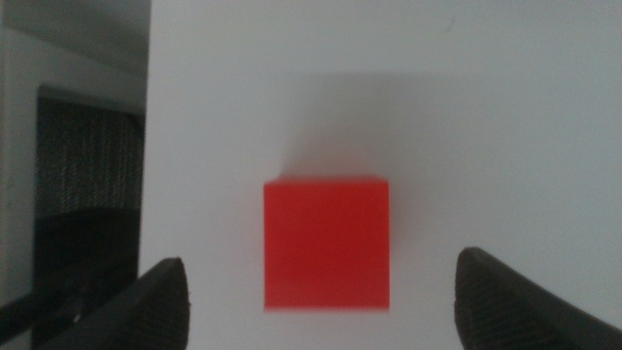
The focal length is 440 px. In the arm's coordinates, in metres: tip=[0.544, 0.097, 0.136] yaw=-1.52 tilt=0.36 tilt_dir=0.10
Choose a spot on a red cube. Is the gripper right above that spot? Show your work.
Red cube: at (327, 244)
Spot straight below the gripper: (325, 254)
Error right in the image ~ 0.000 m
Error up in the image ~ 0.004 m
Image right, in the arm's axes = (cos(yaw), sin(yaw)) = (cos(-1.52), sin(-1.52)) = (0.051, -0.999)
Image up, in the arm's axes = (-sin(yaw), cos(yaw)) = (0.999, 0.051)
Move = error right * image right + error up * image up = 0.000 * (0.051, -0.999) + 0.004 * (0.999, 0.051) = (0.004, 0.000) m
Goal = tip + move = (0.544, 0.097) + (0.004, 0.000) = (0.548, 0.097) m
Distance to move = sqrt(0.004**2 + 0.000**2) = 0.004 m
Lined up (within 0.02 m)? 0.004 < 0.02, so yes
